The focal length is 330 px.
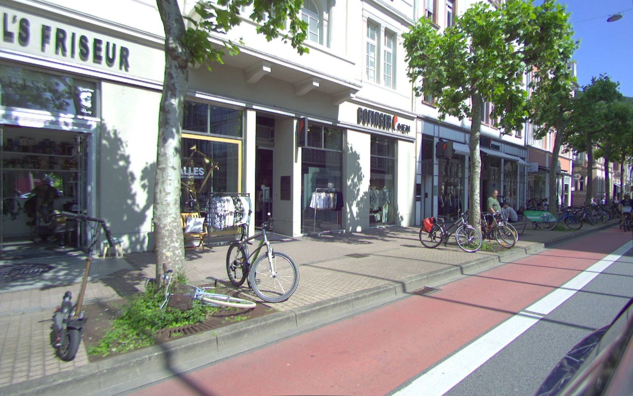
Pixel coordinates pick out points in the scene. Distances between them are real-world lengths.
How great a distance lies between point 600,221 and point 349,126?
700 inches

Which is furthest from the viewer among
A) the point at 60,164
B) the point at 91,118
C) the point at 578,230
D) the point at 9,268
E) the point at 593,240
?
the point at 578,230

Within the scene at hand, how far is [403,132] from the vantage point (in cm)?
1495

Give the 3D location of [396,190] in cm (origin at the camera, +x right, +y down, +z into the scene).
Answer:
(378, -14, 1473)

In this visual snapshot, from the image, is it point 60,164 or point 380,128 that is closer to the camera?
point 60,164

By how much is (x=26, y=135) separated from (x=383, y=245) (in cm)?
1123

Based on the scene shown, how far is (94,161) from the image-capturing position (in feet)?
24.0

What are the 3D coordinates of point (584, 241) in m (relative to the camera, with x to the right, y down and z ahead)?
(9.71, 1.62, 11.69)

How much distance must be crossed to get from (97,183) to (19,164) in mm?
4531

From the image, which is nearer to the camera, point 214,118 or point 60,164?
point 214,118

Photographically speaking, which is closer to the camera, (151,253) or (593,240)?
(151,253)

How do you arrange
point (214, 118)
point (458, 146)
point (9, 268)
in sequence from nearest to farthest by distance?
point (9, 268)
point (214, 118)
point (458, 146)

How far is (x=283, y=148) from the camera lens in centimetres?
1128

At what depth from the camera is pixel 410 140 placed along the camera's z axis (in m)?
15.2

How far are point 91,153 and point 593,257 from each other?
12.4 metres

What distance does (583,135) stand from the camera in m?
21.7

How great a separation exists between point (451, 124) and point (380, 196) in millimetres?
6809

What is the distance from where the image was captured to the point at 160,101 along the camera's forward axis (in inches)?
155

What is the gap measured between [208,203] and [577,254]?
9.85 meters

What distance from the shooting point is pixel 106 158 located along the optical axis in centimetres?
733

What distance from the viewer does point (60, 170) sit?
10.3m

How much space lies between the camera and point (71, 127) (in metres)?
6.98

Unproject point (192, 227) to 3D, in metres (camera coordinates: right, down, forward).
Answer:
(-3.01, 0.81, 8.25)
